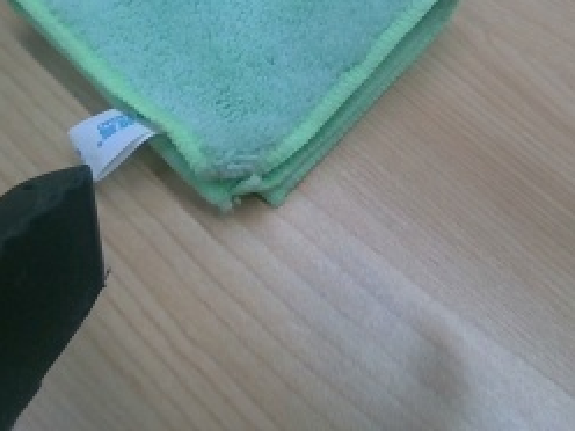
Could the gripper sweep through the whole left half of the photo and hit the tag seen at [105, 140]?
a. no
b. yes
b
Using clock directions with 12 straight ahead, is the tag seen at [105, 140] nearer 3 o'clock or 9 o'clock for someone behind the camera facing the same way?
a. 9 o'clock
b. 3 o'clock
a
